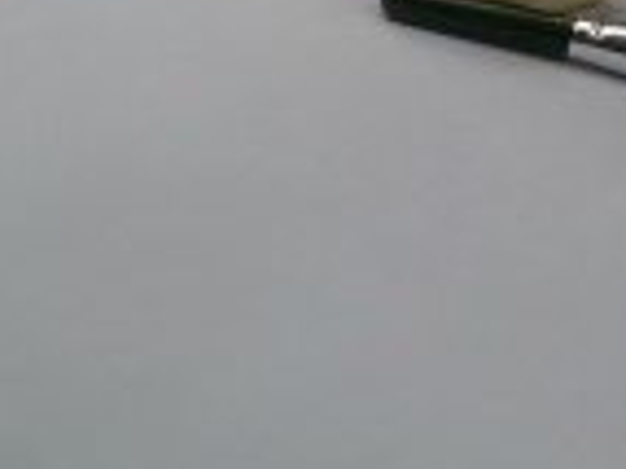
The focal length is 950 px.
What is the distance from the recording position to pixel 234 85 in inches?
13.76

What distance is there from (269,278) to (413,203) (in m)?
0.063

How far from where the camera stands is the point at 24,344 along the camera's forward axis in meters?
0.228

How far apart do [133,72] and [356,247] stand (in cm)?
12.0

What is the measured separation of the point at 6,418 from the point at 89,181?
97mm

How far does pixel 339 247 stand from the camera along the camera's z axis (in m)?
0.281

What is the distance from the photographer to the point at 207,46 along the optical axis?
1.224ft

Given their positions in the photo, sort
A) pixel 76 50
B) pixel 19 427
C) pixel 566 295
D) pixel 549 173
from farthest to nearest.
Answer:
pixel 76 50
pixel 549 173
pixel 566 295
pixel 19 427

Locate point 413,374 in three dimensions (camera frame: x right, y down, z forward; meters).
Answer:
(0.023, 0.034, 0.243)

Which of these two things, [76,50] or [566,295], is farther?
[76,50]

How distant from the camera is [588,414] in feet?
0.798

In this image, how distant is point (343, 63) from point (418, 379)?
0.170m

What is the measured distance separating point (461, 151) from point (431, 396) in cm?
11.8

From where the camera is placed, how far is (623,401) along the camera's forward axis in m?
0.249

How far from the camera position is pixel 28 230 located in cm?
26.3

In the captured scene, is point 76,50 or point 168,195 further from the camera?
point 76,50

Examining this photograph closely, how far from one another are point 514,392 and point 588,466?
24 millimetres

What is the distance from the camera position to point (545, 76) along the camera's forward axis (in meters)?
0.391

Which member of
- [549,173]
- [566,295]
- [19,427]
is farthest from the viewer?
[549,173]

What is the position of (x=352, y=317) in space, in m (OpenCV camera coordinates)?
(0.009, 0.022, 0.256)

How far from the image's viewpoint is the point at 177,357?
0.768ft

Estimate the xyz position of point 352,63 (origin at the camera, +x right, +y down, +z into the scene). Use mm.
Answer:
(14, -67, 378)

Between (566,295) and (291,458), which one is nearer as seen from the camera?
(291,458)
